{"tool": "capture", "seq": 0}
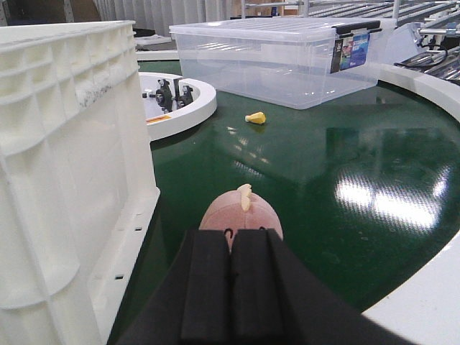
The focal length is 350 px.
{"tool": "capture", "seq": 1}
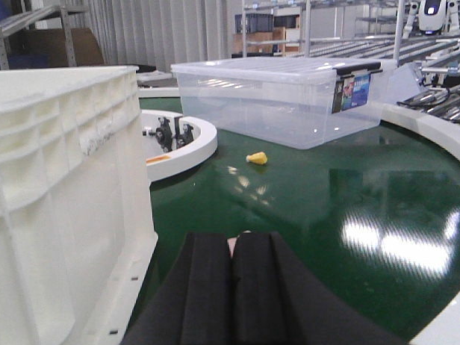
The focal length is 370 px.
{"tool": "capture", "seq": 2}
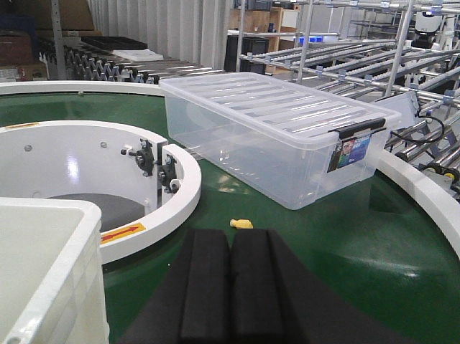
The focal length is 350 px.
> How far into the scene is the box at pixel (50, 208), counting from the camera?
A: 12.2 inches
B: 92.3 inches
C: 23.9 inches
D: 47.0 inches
A
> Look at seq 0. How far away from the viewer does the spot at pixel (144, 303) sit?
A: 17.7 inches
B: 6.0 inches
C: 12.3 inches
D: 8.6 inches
C
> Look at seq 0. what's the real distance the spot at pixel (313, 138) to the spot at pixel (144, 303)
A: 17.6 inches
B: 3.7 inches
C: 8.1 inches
A
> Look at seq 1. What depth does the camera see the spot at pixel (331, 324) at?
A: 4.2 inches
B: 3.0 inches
B
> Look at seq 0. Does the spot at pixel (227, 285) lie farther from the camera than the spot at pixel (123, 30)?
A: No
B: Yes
A
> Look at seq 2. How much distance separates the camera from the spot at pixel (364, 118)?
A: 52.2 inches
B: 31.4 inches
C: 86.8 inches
B
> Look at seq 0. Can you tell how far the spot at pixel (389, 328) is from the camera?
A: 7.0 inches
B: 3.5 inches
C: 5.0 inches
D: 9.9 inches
D
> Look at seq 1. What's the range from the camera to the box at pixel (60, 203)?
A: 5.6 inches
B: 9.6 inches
B
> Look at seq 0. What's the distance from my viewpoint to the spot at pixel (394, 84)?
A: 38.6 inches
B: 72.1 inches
A
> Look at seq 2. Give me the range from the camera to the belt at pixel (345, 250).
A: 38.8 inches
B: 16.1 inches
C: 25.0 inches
C
